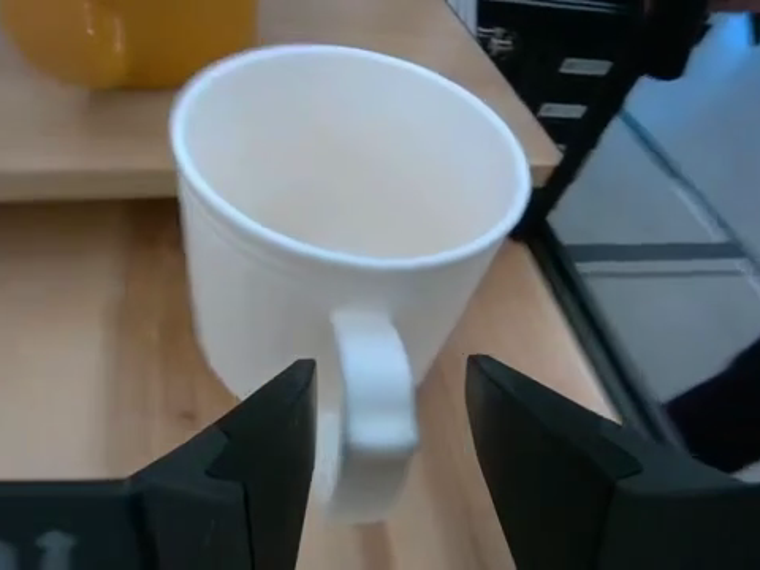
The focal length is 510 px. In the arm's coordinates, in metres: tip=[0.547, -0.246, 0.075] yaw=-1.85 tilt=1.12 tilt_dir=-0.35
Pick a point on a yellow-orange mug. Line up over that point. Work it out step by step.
Yellow-orange mug: at (124, 24)
Where the gripper would land: (340, 503)
Error right in the picture ≈ -0.088 m
Error up in the picture ≈ 0.118 m
Picture right, in the arm's axes = (cos(yaw), sin(yaw)) = (cos(-1.85), sin(-1.85)) = (-0.276, -0.961)
Picture up, in the arm's axes = (-sin(yaw), cos(yaw)) = (0.961, -0.276)
Move = error right × picture right + error up × picture up = -0.088 × (-0.276, -0.961) + 0.118 × (0.961, -0.276) = (0.138, 0.052) m
Target = tip + move = (0.547, -0.246) + (0.138, 0.052) = (0.685, -0.194) m
Length of the move = √(0.138² + 0.052²) = 0.147 m
Lined up to begin with (within 0.02 m)? 0.147 ≥ 0.02, so no
